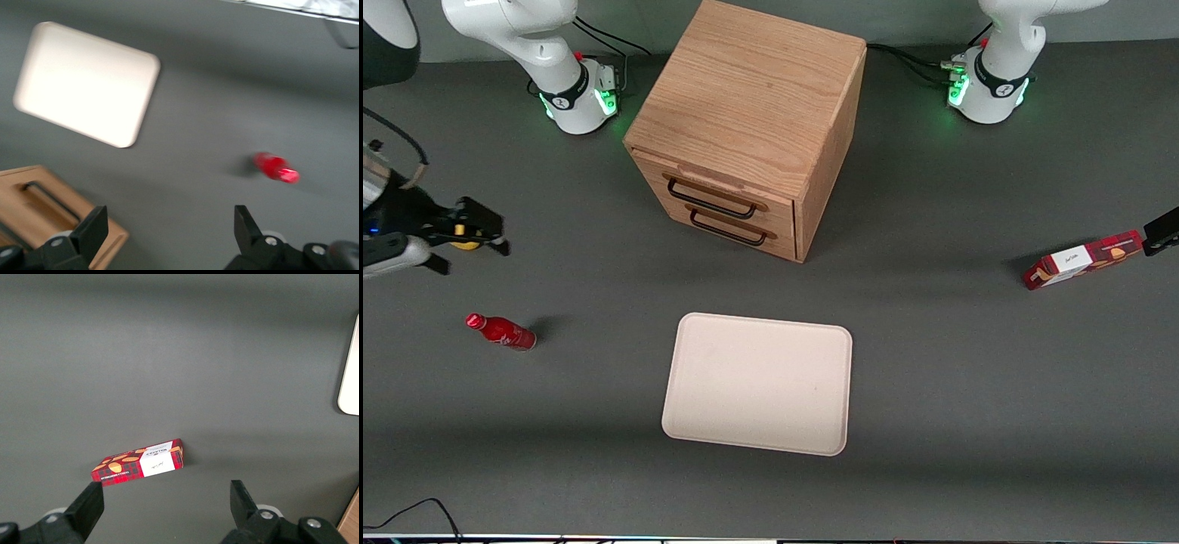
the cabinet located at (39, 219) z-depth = 18.0 inches
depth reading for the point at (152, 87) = 23.7 inches
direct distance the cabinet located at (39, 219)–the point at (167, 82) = 17.4 inches
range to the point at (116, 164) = 24.4 inches
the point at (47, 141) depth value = 25.1 inches
